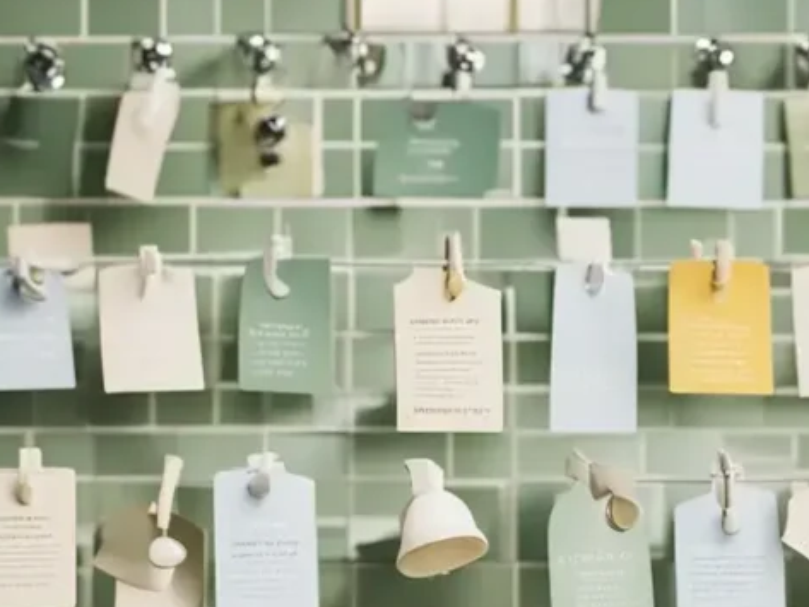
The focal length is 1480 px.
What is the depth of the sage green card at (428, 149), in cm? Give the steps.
Edge pixels: (374, 152), (499, 152)
Physical span ≈ 14.3 cm
Span in pixels = 499 - 374 = 125 px
Distance from the camera = focal length · physical span / span in pixels = 1480 · 14.3 / 125 = 169.3 cm
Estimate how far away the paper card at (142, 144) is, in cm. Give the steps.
Edge pixels: (163, 70), (126, 198)
Physical span ≈ 15.1 cm
Span in pixels = √((163 - 126)² + (198 - 70)²) = 133 px
Distance from the camera = focal length · physical span / span in pixels = 1480 · 15.1 / 133 = 168.0 cm
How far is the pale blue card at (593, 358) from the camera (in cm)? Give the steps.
Edge pixels: (593, 266), (593, 433)
Physical span ≈ 18.8 cm
Span in pixels = 433 - 266 = 167 px
Distance from the camera = focal length · physical span / span in pixels = 1480 · 18.8 / 167 = 166.6 cm
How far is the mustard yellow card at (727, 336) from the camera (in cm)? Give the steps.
Edge pixels: (710, 259), (710, 394)
Physical span ≈ 15.2 cm
Span in pixels = 394 - 259 = 135 px
Distance from the camera = focal length · physical span / span in pixels = 1480 · 15.2 / 135 = 166.6 cm
